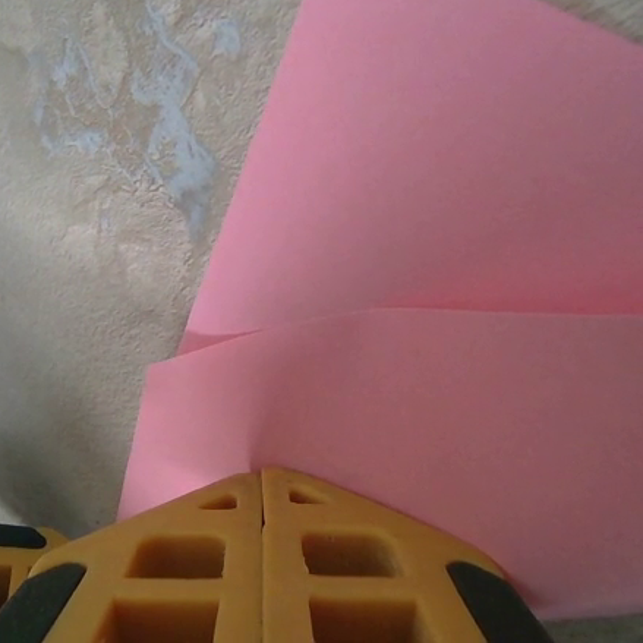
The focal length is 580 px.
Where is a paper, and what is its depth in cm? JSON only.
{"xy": [478, 167], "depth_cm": 5.8}
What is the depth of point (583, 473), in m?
0.060
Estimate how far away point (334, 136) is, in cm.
6.5
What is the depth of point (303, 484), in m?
0.085
